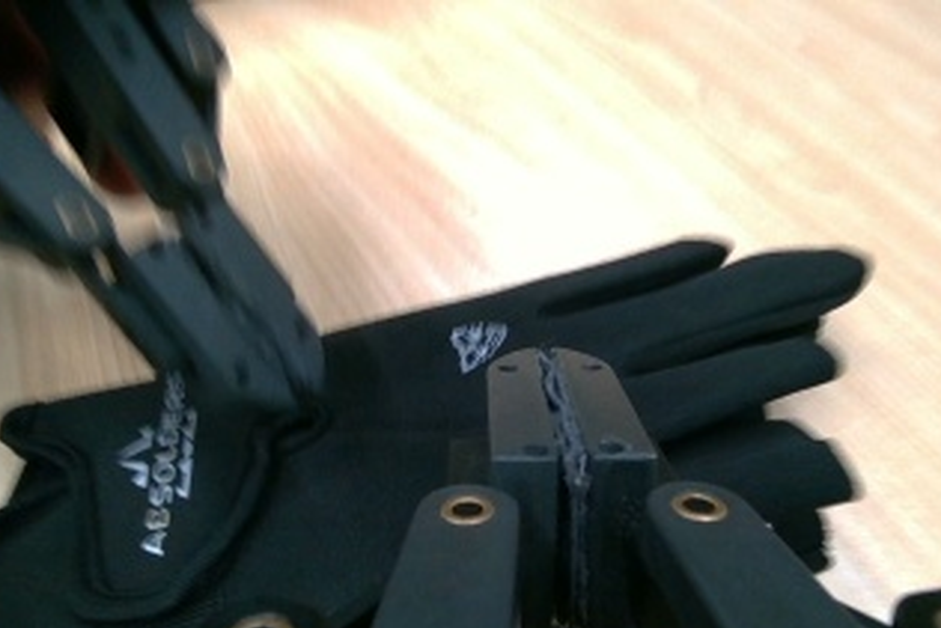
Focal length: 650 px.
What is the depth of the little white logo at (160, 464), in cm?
16.7
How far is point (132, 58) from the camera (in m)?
0.12
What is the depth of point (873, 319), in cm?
19.9
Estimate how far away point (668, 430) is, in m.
0.17
